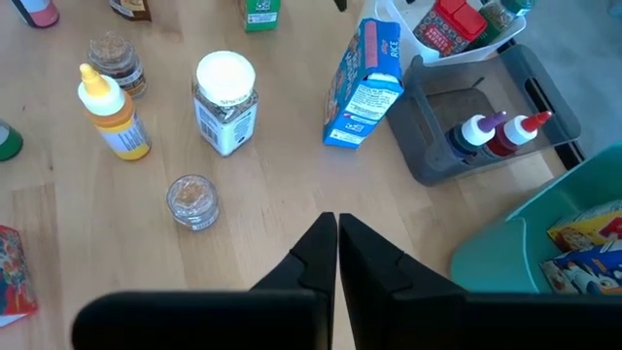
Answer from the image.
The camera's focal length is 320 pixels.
Taking image rows numbered from the bottom, is the row of the small jar at (190, 195) minus the row of the yellow bottle at (109, 103) negative or positive?
A) positive B) negative
Answer: B) negative
In a left-right mirrored copy of the photo, which side of the yellow bottle at (109, 103) is the white-capped jar at (225, 93) on, left or right?
A) right B) left
Answer: B) left
Were the white-capped jar at (225, 93) dragged directly toward the gripper, would it drift right or left in this view?
A) left B) right
Answer: B) right
